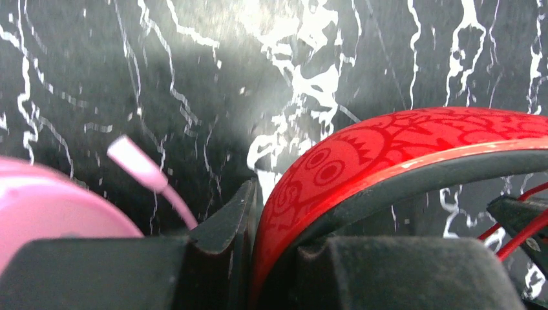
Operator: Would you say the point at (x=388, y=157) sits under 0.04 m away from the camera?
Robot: no
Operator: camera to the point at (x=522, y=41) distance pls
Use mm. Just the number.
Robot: 181
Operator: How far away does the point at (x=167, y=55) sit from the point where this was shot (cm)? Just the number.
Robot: 13.8
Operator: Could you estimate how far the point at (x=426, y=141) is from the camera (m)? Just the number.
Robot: 0.065
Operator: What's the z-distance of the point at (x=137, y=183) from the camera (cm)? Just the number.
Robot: 15.4
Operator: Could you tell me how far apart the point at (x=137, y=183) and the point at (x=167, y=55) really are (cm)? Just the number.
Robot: 7.1
